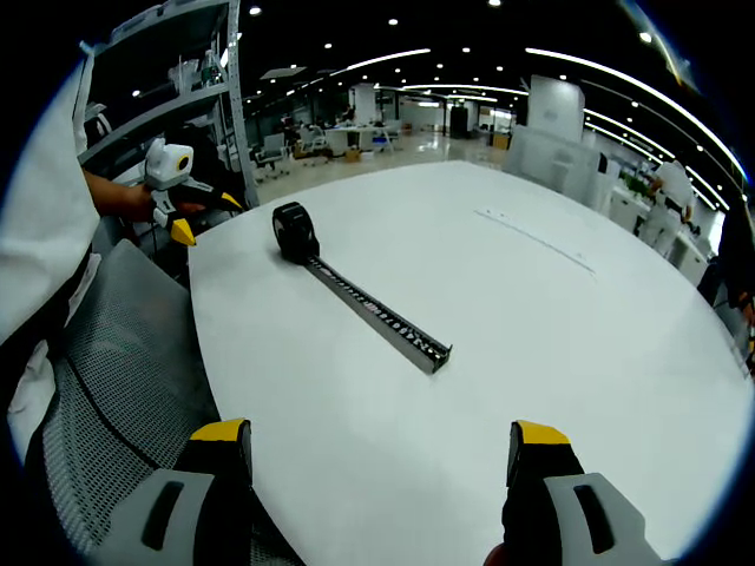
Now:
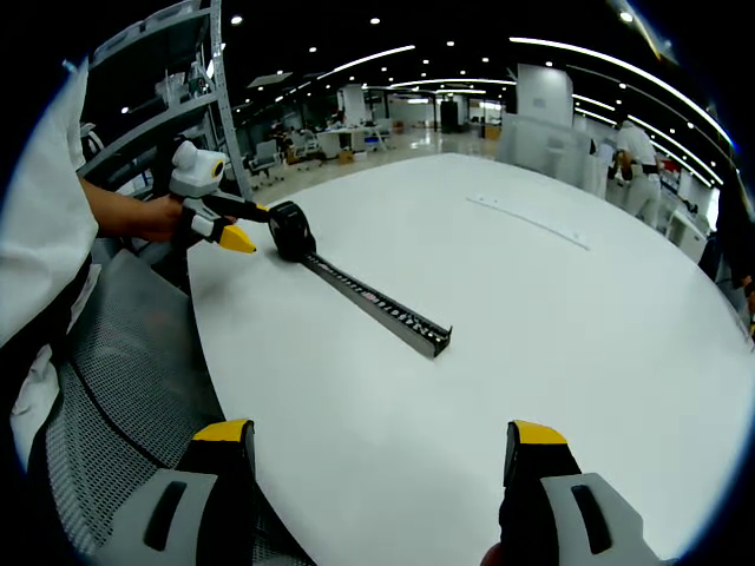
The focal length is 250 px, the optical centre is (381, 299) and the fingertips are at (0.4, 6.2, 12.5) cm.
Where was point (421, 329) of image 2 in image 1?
[421, 344]
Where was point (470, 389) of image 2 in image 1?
[465, 407]
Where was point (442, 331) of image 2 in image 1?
[442, 348]
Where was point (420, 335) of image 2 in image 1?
[420, 350]
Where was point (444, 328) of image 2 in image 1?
[444, 345]
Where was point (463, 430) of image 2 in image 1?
[457, 446]
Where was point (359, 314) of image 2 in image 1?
[359, 323]
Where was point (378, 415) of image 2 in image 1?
[374, 427]
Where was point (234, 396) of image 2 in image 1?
[230, 396]
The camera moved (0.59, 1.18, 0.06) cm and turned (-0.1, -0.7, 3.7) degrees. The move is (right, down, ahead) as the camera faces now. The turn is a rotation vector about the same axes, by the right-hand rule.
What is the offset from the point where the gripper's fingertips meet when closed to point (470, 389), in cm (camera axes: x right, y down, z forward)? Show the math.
Match in image 1: (465, 407)
Lens distortion: too large to triangulate
Depth ≈ 18.7 cm
Right of the camera ≈ 7.3 cm
Down from the camera ≈ 7.4 cm
From the fingertips = (right, down, depth) - fingertips = (7.3, 7.4, 18.7) - (0.4, 6.2, 12.5) = (6.9, 1.2, 6.2) cm
Between the fingers? no
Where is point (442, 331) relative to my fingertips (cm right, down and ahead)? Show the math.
Match in image 1: (442, 348)
Lens distortion: small
With the camera's turn undone = (442, 348) rotated by (0.1, 0.7, -3.7) degrees = (448, 344)
Disparity in y = 344 - 331 = 13 px
Pixels from centre = 344 - 299 = 45 px
Depth = (focal length × move down - pixels from centre × move ahead) / disparity = (250 × 1.18 - 45 × 0.06) / 13 = (295 - 2.7) / 13 = 292.3 / 13 = 22.5 cm
Right of the camera ≈ 5.7 cm
Down from the camera ≈ 3.0 cm
From the fingertips = (right, down, depth) - fingertips = (5.7, 3.0, 22.5) - (0.4, 6.2, 12.5) = (5.3, -3.2, 10.0) cm
Between the fingers? no
